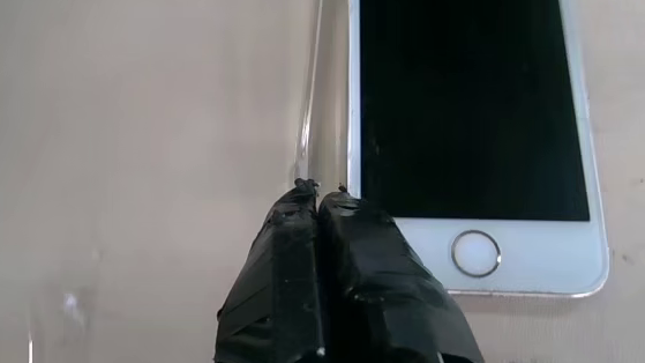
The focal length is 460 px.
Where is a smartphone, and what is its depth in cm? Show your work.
Position in the image: (492, 219)
Opposite edges: (347, 95), (585, 95)
Size in pixels = 585 - 347 = 238 px
Actual size ≈ 5.9 cm
Distance = focal length · actual size / size in pixels = 460 · 5.9 / 238 = 11.4 cm
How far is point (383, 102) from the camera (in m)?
0.115
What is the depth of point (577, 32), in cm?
11.8
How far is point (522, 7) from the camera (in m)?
0.119
